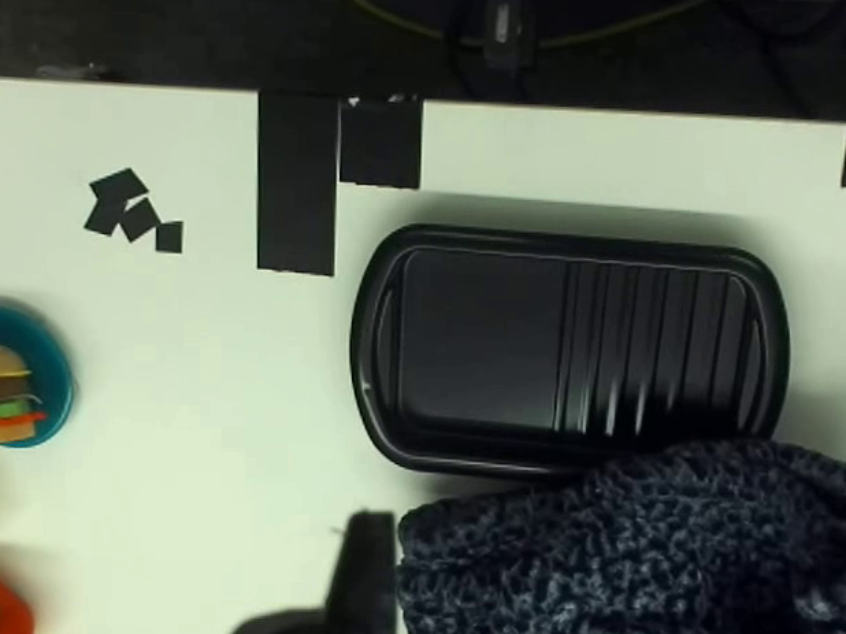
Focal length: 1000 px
Q1. Measure the black tray for me, longest side. Use cm.
A1. Around 26.3 centimeters long.

Q2. Let's figure out how wide the black tray is. Use cm.
A2. 14.5 centimeters wide.

Q3. What's the distance to the blanket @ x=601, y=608 from the camera position? Use cm.
A3. The blanket sits about 55.8 centimeters away.

